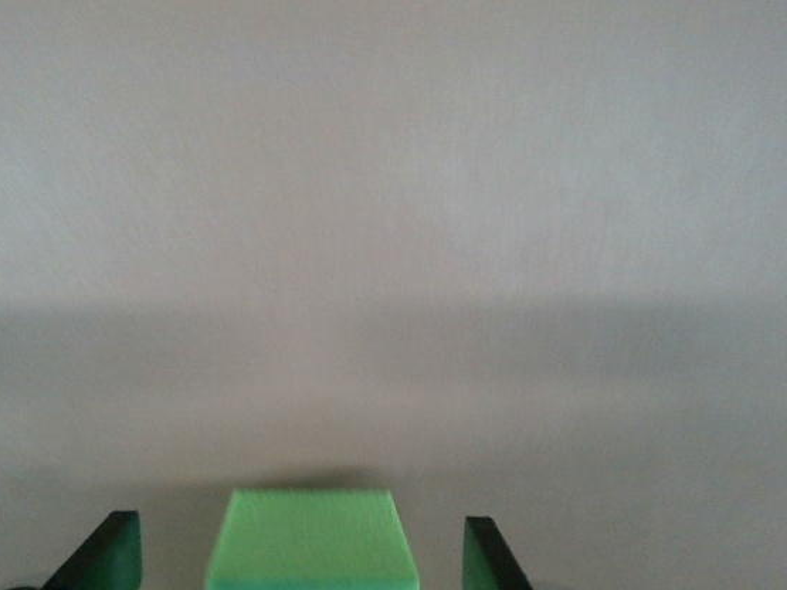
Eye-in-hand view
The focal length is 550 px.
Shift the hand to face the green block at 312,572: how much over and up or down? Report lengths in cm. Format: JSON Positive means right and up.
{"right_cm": 0.4, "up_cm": -0.1}
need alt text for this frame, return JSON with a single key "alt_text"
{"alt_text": "Wrist camera view of a green block between two dark gripper fingers, with a plain grey surface behind"}
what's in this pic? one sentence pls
A green block sits between two dark gripper fingers at the bottom of the view, against a plain grey surface.
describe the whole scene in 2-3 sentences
Most of the frame is a smooth, plain grey surface with soft, darker shadowy bands across it. At the bottom edge there's a green block with a dark gripper finger on either side of it. Nothing else is clearly visible.
